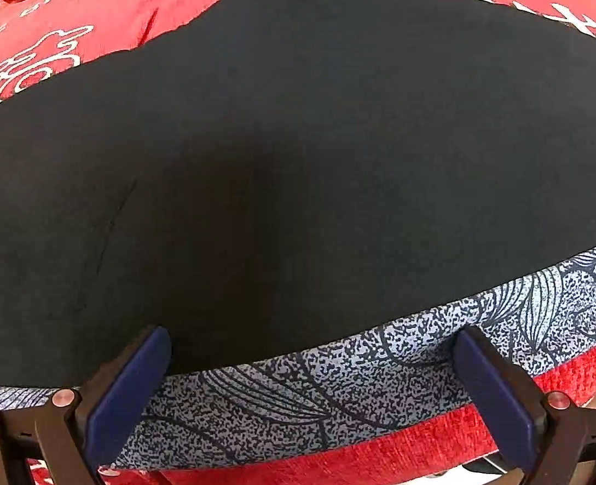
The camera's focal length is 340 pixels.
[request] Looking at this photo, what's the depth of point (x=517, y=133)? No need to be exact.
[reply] 11 cm.
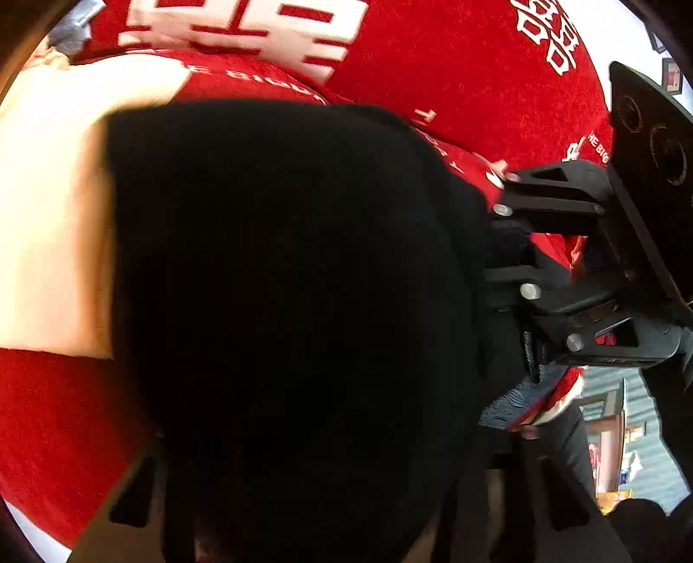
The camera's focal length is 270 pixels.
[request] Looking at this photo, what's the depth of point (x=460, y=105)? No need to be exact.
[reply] 38 cm.
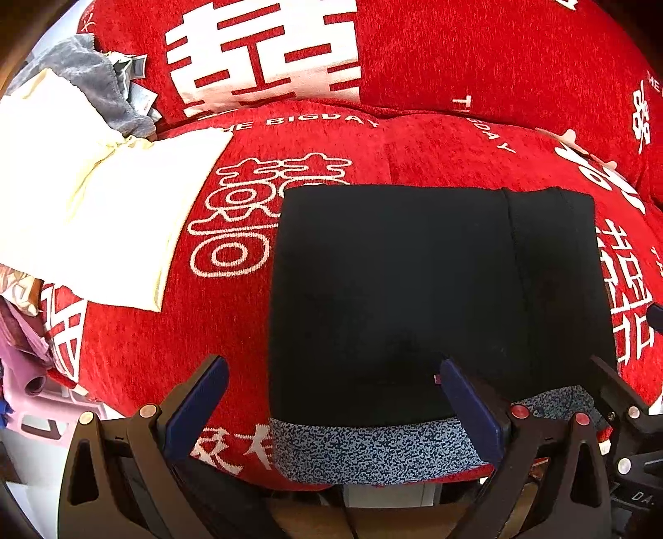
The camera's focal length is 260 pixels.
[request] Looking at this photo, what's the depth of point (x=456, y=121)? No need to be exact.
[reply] 34 cm.
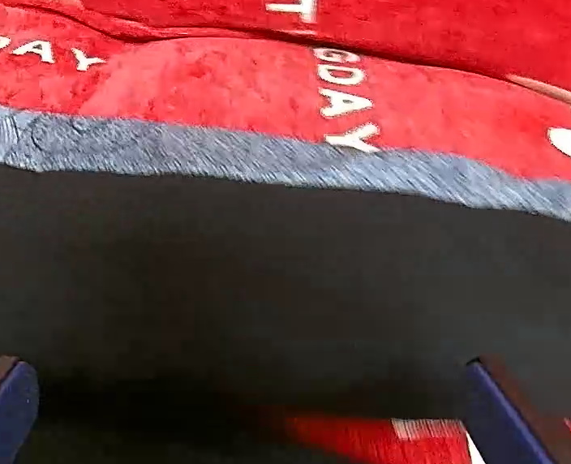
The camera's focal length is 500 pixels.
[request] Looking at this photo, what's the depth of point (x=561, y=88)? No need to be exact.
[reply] 32 cm.
